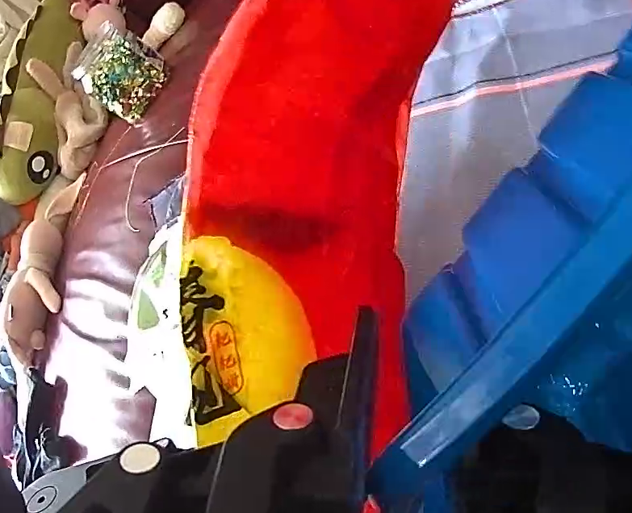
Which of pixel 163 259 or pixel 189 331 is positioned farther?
pixel 163 259

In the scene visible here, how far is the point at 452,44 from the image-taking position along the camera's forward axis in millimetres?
285

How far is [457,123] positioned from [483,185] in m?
0.046

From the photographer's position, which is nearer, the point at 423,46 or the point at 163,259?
the point at 423,46

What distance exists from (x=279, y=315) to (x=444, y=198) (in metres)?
0.143

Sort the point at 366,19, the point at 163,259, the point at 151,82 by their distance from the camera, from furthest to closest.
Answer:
the point at 151,82 → the point at 163,259 → the point at 366,19

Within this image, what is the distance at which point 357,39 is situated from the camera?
4.82 inches

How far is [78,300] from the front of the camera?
0.648 m

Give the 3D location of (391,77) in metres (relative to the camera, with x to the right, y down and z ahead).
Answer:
(0.021, -0.052, 0.138)

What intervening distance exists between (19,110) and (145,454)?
105.7cm

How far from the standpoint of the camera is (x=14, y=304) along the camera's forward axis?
2.452 ft

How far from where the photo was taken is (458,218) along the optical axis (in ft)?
0.804

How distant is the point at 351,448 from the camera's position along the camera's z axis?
0.261ft

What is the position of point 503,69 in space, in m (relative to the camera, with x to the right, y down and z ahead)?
(0.104, -0.105, 0.251)

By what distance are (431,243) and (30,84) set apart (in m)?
1.007

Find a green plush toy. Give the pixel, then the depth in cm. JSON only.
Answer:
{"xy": [33, 117], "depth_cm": 89.3}

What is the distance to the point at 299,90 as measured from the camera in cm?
12.6

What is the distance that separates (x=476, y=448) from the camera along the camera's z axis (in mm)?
79
